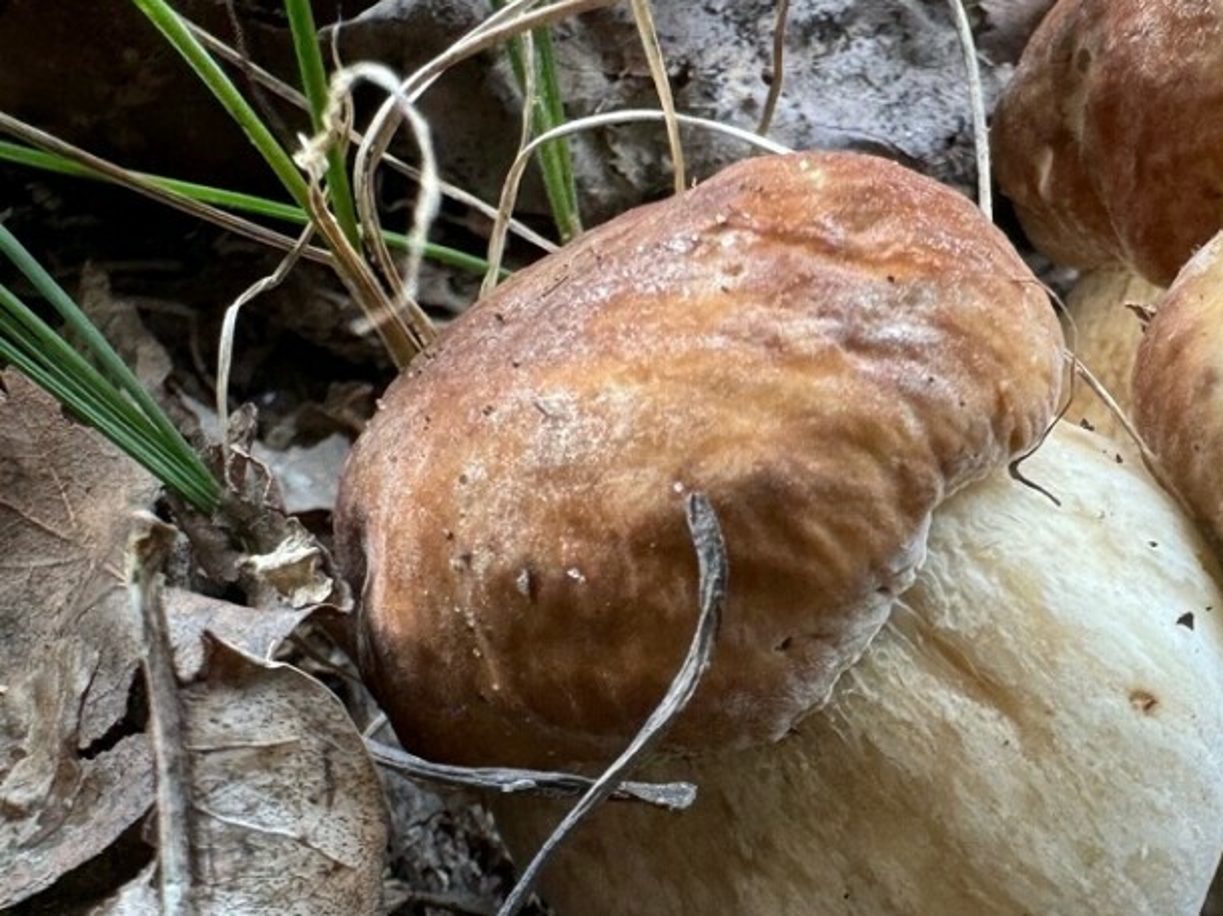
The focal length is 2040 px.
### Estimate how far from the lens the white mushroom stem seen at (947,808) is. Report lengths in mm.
172 mm

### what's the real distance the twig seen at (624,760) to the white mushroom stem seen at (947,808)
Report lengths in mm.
32 mm

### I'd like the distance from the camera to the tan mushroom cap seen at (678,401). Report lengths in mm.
156 mm

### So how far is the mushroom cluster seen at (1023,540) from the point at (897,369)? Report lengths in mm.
23 mm

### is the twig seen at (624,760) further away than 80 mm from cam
yes

